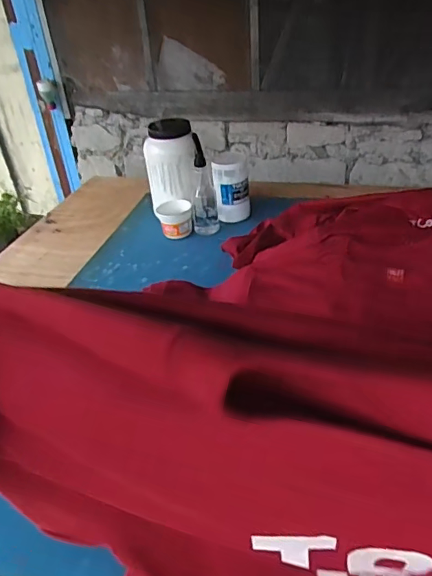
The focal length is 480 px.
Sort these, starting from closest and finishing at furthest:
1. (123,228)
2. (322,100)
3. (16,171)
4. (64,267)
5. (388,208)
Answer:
1. (388,208)
2. (64,267)
3. (123,228)
4. (322,100)
5. (16,171)

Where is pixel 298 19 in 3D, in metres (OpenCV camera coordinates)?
(0.250, -0.813, 1.473)

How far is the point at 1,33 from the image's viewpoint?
189.1 cm

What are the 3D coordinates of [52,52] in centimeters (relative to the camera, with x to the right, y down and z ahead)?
(-57.7, -83.1, 171.9)

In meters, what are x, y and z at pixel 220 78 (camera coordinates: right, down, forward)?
(0.014, -0.720, 1.672)

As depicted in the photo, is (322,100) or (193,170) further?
(322,100)

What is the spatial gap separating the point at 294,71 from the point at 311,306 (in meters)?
1.10

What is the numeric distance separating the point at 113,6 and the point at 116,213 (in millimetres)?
724

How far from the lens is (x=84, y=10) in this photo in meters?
1.63

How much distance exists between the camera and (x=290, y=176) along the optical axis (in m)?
1.70

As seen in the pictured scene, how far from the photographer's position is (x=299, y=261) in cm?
79.4

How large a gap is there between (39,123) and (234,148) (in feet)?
2.68

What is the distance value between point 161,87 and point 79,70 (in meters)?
0.30

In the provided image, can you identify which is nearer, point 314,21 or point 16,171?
point 314,21

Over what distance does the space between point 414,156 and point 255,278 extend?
1037 millimetres

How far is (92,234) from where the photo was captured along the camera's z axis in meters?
1.39

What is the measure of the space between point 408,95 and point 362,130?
0.17 metres

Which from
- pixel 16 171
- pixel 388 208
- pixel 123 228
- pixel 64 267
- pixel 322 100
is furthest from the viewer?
pixel 16 171

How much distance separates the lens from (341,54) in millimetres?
1522

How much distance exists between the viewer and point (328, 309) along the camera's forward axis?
0.73 m

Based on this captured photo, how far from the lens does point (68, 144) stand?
189.8 cm

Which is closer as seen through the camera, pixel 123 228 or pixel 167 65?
pixel 123 228

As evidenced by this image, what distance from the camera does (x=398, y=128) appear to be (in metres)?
1.53
